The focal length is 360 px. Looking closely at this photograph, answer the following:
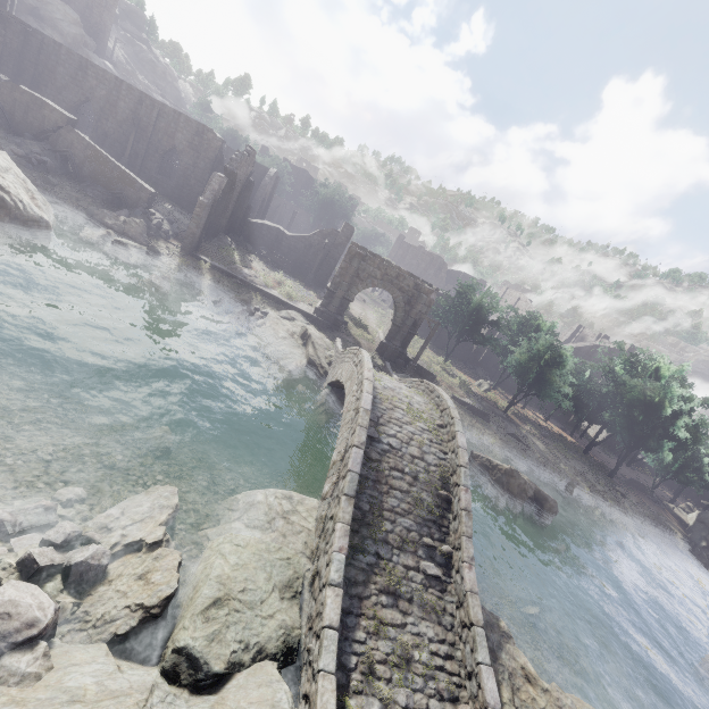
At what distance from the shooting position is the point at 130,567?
7.01 metres

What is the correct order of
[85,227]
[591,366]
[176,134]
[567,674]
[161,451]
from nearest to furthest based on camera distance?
[161,451]
[567,674]
[85,227]
[176,134]
[591,366]

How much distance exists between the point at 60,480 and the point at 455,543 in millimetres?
10372

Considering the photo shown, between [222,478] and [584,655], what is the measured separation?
50.0 feet

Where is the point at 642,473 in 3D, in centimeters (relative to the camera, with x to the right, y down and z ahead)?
(4032, 1658, 5100)

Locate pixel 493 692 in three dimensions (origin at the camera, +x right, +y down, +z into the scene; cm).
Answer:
(290, 703, 756)

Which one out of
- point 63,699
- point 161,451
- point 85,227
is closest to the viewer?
point 63,699

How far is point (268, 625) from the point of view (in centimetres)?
720

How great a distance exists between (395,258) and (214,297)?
60.5 metres

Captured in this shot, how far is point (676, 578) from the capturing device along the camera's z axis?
27335 mm

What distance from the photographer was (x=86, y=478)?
9.13 m

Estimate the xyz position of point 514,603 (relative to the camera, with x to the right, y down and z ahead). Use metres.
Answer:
(6.13, 9.57, 13.96)

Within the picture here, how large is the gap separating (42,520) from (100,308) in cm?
1319

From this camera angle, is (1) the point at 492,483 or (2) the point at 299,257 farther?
(2) the point at 299,257

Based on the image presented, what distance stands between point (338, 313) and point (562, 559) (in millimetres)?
20907

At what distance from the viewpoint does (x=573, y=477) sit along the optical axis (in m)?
31.3

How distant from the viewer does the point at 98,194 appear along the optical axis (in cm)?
2447

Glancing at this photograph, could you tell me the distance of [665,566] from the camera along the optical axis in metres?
28.0

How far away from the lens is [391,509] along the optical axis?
10.4 m

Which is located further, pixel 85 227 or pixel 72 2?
pixel 72 2

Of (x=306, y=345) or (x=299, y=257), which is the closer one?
(x=306, y=345)

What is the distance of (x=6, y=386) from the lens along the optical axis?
10.6 metres

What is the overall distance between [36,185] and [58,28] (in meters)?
44.5
